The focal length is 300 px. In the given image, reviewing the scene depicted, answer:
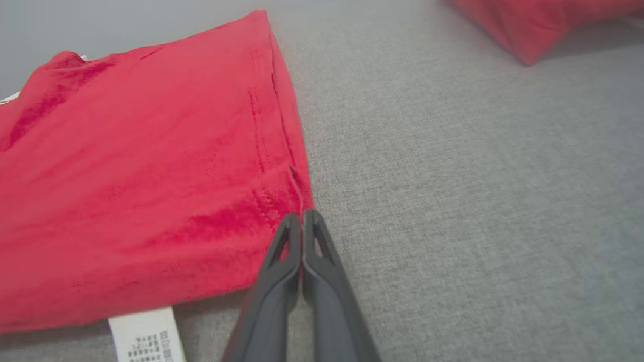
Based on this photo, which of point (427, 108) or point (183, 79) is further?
point (183, 79)

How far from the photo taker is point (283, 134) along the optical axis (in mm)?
163

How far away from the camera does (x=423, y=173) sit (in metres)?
0.141

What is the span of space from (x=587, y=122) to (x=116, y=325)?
0.743 ft

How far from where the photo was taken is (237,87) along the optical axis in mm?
205

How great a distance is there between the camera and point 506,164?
5.45 inches

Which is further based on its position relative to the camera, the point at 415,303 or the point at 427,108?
the point at 427,108

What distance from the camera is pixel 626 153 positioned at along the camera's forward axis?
0.441ft

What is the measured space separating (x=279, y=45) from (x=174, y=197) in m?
0.177

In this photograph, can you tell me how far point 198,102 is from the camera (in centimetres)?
20.3

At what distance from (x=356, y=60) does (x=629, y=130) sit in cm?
15.1

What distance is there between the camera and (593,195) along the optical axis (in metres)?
0.124

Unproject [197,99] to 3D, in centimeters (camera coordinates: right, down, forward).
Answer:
(-8.7, -5.7, 20.6)

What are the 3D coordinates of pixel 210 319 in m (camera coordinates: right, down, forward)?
(-0.043, 0.054, 0.111)

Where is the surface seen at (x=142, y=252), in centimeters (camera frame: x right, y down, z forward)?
(-7.8, 3.1, 12.3)

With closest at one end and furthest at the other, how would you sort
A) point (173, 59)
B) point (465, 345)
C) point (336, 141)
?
point (465, 345) < point (336, 141) < point (173, 59)

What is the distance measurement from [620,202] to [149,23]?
0.724 m

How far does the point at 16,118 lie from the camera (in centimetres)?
22.4

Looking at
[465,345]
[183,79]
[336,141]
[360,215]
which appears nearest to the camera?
[465,345]

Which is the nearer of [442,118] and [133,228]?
[133,228]

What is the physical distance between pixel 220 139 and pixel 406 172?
103 millimetres

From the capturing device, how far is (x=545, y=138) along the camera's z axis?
14.5 cm

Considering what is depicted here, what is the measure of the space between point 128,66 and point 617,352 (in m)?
0.380
